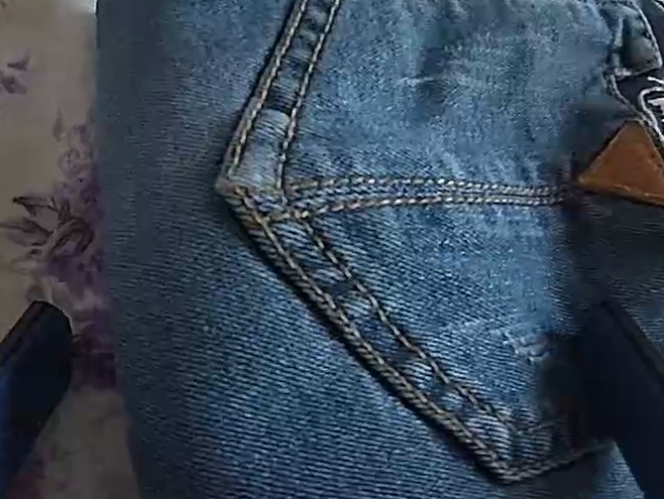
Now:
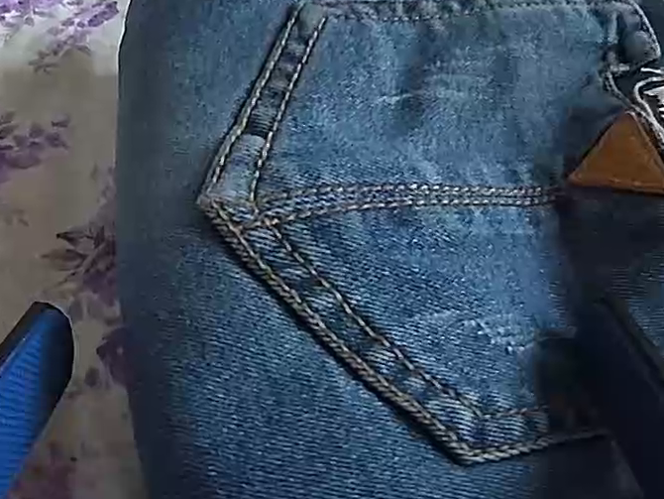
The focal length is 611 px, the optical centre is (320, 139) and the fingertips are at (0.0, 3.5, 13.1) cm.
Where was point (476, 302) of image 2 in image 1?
[501, 310]
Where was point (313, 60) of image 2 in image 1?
[336, 30]
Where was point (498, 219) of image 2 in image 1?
[516, 220]
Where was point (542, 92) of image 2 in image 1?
[551, 88]
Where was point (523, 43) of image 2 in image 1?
[540, 35]
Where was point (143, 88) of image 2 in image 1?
[141, 41]
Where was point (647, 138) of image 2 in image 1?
[655, 149]
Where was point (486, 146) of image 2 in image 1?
[498, 139]
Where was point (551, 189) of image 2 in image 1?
[558, 190]
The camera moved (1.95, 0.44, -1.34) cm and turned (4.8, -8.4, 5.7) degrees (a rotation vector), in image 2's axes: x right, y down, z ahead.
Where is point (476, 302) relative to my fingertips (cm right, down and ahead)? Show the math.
In image 1: (501, 310)
Lens distortion: significant, but it mostly cancels in the depth
Without the rotation = (501, 310) rotated by (-4.8, 8.4, -5.7) degrees = (631, 353)
Disparity in x = 631 − 476 = 155 px
Pixels from centre = 631 − 320 = 311 px
Depth = (focal length × move right − pixels from centre × move ahead) / disparity = (611 × 1.95 − 311 × (-1.34)) / 155 = (1191.45 − (-416.74)) / 155 = 1608.19 / 155 = 10.4 cm
Right of the camera ≈ 2.8 cm
Down from the camera ≈ 2.9 cm
Offset = (right, down, depth) − fingertips = (2.8, 2.9, 10.4) − (0.0, 3.5, 13.1) = (2.8, -0.6, -2.7) cm
Between the fingers? maybe
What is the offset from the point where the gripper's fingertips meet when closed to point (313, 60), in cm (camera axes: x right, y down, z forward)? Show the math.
In image 1: (336, 30)
Lens distortion: small
Without the rotation = (336, 30) rotated by (-4.8, 8.4, -5.7) degrees = (417, 76)
Disparity in x = 417 − 313 = 104 px
Pixels from centre = 417 − 320 = 97 px
Depth = (focal length × move right − pixels from centre × move ahead) / disparity = (611 × 1.95 − 97 × (-1.34)) / 104 = (1191.45 − (-129.98)) / 104 = 1321.43 / 104 = 12.7 cm
Right of the camera = (x − centre x) × depth / focal length = (313 − 320) × 12.7 / 611 = -0.1 cm
Down from the camera = (y − centre y) × depth / focal length = (60 − 139) × 12.7 / 611 = -1.6 cm
Offset = (right, down, depth) − fingertips = (-0.1, -1.6, 12.7) − (0.0, 3.5, 13.1) = (-0.1, -5.1, -0.4) cm
Between the fingers? no
